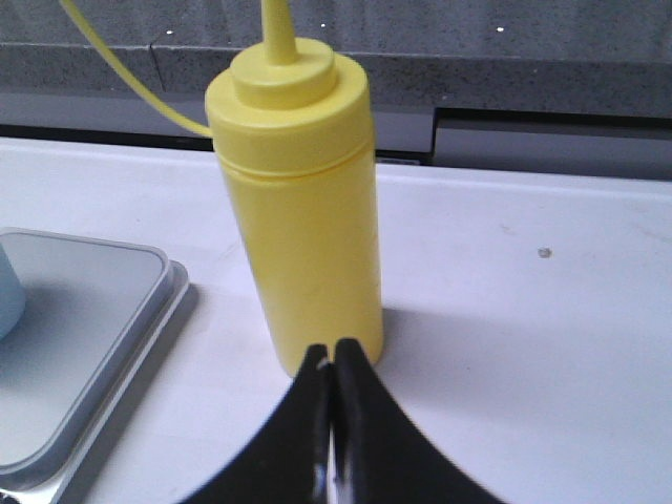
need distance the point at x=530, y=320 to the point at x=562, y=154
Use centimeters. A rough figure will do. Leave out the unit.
17
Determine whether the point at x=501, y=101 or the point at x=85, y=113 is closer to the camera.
point at x=501, y=101
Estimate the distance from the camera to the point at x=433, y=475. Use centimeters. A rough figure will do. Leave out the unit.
7
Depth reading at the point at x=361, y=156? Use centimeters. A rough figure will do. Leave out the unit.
19
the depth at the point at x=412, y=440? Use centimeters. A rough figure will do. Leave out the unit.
8
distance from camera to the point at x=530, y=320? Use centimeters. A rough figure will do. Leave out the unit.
31
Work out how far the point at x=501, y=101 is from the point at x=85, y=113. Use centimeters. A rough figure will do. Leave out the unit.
38
